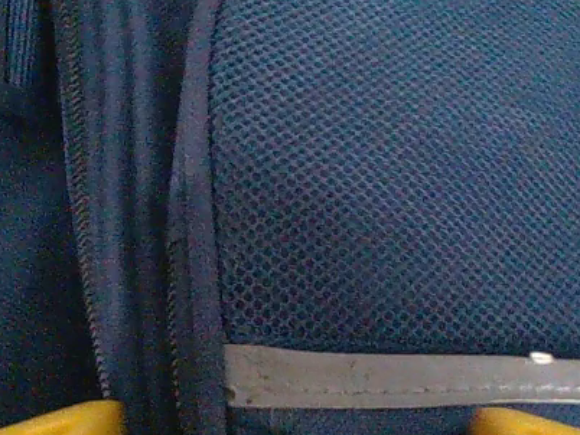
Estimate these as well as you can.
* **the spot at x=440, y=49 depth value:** 11.9 cm
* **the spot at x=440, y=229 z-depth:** 10.4 cm
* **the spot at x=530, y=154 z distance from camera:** 11.7 cm
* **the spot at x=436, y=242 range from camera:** 10.3 cm
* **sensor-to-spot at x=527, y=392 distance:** 10.0 cm
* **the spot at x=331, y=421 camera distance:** 9.1 cm
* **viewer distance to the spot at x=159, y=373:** 9.7 cm
